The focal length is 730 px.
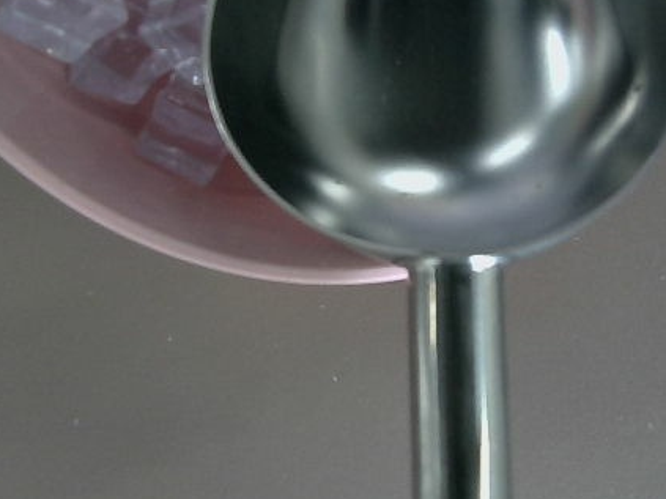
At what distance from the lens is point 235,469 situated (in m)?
0.257

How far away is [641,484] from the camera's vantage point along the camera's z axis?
0.259 m

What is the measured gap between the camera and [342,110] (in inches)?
5.30

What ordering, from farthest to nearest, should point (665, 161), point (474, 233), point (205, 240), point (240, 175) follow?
point (665, 161) → point (240, 175) → point (205, 240) → point (474, 233)

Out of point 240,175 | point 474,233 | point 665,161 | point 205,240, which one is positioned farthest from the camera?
point 665,161

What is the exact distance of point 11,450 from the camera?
0.839ft

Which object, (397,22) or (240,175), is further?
(240,175)

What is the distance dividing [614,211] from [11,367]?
0.694 feet

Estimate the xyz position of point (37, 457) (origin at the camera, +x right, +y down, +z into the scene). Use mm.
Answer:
(-98, 69, 256)

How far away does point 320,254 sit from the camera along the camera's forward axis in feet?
0.574

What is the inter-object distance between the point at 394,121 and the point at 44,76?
0.352ft

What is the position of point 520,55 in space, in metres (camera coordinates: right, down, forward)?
(0.035, -0.036, 0.132)

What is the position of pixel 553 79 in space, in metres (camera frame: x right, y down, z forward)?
(0.041, -0.032, 0.132)

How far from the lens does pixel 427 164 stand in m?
0.130

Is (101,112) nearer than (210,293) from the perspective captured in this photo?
Yes

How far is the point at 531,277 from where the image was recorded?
0.827ft

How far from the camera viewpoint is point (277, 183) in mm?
132

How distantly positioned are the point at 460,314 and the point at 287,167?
1.71 inches

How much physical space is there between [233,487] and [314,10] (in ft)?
0.578

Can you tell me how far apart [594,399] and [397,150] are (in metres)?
0.165

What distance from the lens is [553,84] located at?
13.1 centimetres

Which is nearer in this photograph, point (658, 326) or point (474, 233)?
point (474, 233)

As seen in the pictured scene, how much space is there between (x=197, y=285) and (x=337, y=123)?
0.130m
